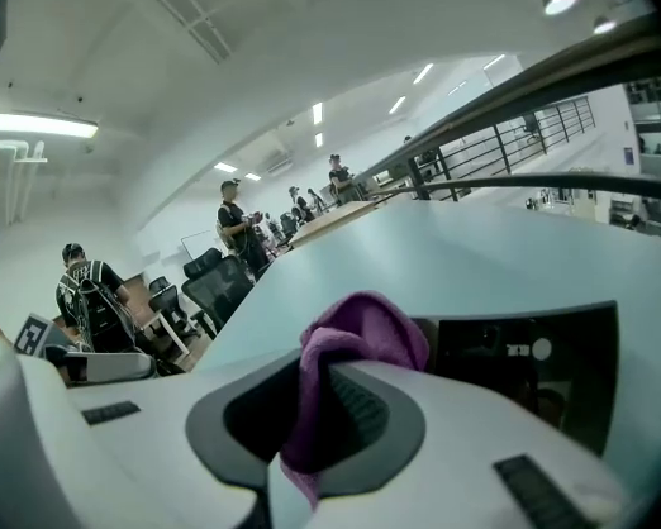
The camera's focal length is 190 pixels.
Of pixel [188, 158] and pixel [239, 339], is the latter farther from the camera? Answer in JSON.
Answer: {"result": false}
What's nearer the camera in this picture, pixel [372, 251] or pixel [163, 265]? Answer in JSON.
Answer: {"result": "pixel [372, 251]"}
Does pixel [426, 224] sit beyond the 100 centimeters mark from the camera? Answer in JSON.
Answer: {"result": false}
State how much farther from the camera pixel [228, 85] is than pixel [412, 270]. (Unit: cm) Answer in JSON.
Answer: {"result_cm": 130.8}
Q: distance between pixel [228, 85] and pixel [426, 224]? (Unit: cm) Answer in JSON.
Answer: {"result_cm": 296.2}
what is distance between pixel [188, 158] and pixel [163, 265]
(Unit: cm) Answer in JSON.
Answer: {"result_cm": 207.5}
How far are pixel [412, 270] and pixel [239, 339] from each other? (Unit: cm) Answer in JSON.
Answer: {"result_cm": 40.0}
